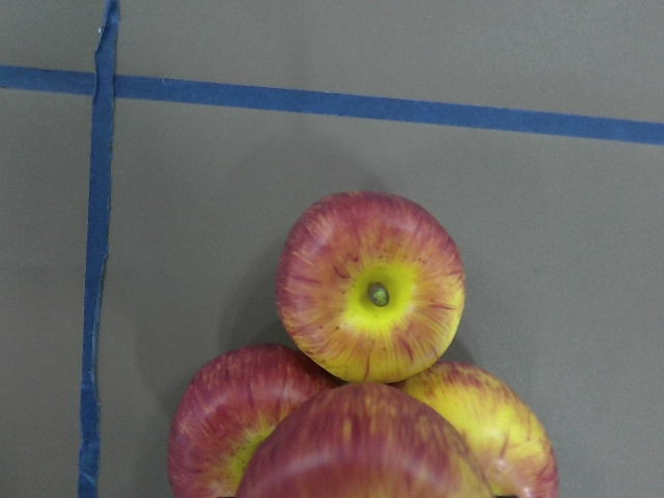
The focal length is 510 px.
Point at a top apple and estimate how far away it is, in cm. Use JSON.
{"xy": [371, 279], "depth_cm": 16.1}
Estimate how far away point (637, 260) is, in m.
0.22
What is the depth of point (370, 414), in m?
0.13
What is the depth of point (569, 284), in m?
0.22
